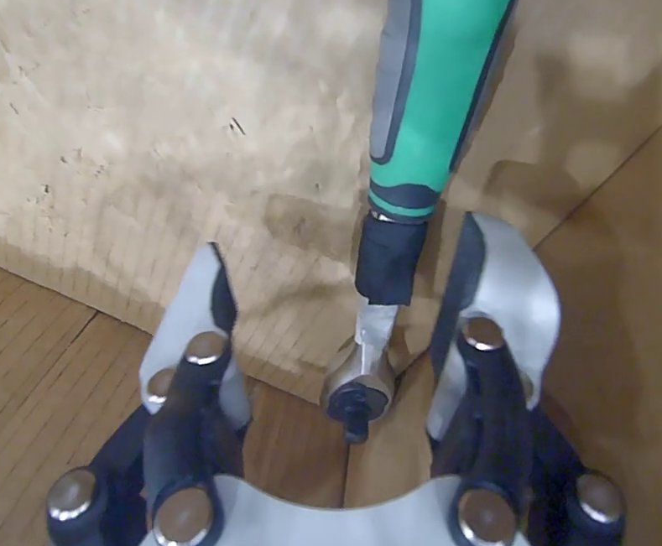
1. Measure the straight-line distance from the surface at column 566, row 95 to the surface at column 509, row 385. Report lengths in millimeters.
approx. 126 millimeters
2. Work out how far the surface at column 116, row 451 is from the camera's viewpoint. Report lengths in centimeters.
approx. 8.0 centimeters
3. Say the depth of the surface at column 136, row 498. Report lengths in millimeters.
approx. 78 millimeters
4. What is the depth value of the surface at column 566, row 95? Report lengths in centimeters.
approx. 14.5 centimeters
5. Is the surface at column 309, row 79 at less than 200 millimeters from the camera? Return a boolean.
true
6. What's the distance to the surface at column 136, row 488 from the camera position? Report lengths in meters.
approx. 0.079 meters
